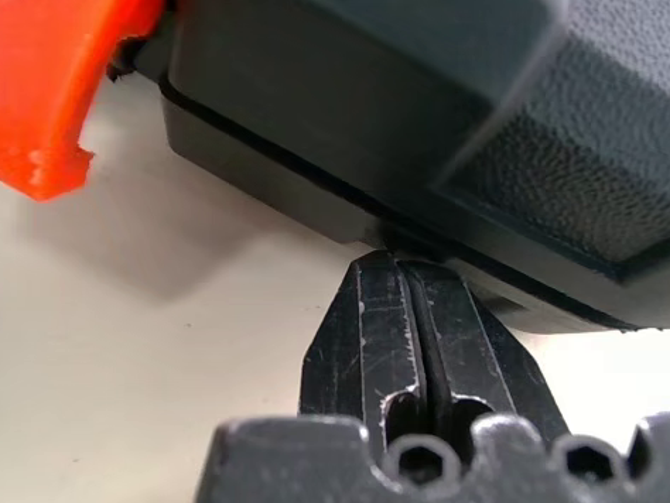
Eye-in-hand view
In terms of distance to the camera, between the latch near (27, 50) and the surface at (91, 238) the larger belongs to the surface at (91, 238).
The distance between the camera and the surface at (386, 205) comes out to 8 centimetres.
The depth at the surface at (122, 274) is 10 centimetres.
